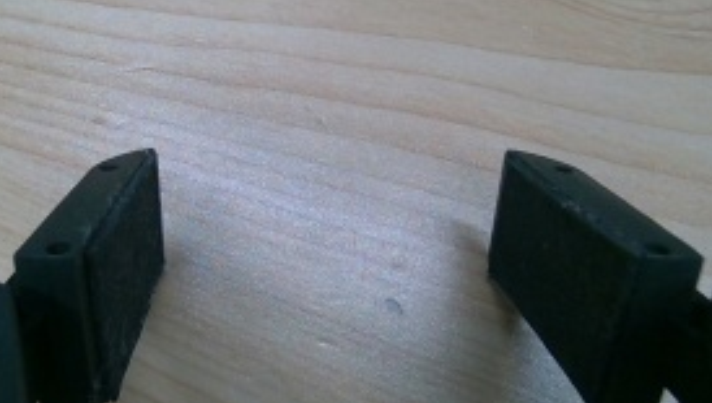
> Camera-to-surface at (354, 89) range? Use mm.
131 mm
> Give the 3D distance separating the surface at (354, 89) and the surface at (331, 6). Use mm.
26 mm
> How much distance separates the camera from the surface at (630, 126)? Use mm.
135 mm
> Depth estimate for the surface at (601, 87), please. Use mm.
139 mm
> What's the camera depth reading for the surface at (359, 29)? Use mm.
138 mm
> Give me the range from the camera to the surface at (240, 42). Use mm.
133 mm
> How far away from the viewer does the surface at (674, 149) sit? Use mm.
134 mm
